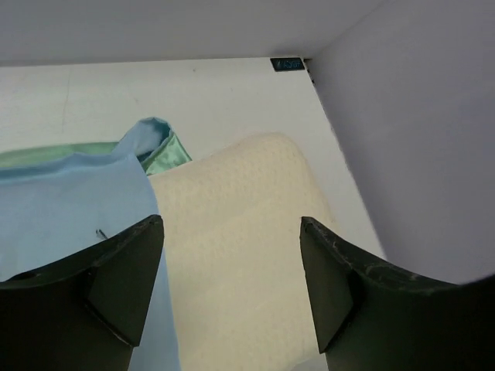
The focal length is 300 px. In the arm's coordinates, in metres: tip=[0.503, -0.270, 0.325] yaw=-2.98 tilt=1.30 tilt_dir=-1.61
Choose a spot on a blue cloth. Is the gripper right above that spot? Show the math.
Blue cloth: pixel (56, 202)
Going straight down, the gripper lands at: (117, 263)
Offset right in the picture ≈ -0.068 m
Offset up in the picture ≈ 0.057 m
Picture right, in the arm's axes = (cos(yaw), sin(yaw)) = (cos(-2.98), sin(-2.98)) = (-0.987, -0.161)
Picture up, in the arm's axes = (-sin(yaw), cos(yaw)) = (0.161, -0.987)
Move = offset right × picture right + offset up × picture up = -0.068 × (-0.987, -0.161) + 0.057 × (0.161, -0.987) = (0.076, -0.045) m
Target = tip + move = (0.503, -0.270) + (0.076, -0.045) = (0.579, -0.315) m
Distance to move = √(0.076² + (-0.045)²) = 0.088 m
Lined up (within 0.02 m)? 0.088 ≥ 0.02, so no
